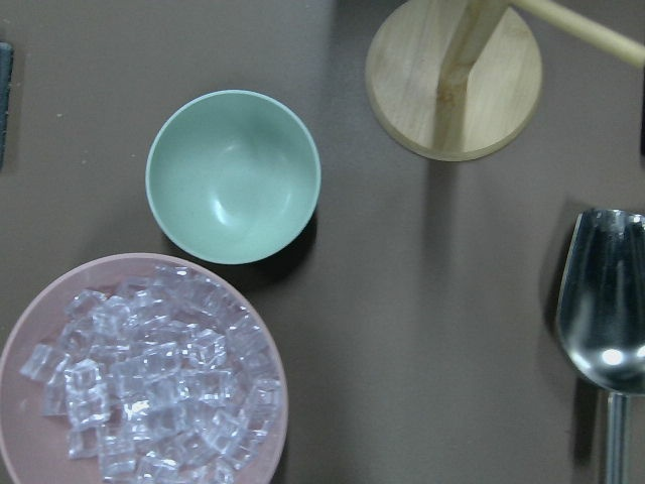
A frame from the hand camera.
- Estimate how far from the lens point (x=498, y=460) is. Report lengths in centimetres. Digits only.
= 38.2
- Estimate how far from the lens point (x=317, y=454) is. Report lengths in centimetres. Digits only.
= 39.0
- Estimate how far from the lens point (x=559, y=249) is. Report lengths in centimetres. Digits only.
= 39.2
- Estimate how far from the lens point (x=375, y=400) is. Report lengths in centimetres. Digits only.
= 39.2
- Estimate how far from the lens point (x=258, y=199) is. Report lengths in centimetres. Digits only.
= 40.3
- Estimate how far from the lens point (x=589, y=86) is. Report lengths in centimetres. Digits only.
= 40.1
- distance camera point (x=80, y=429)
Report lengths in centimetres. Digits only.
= 34.9
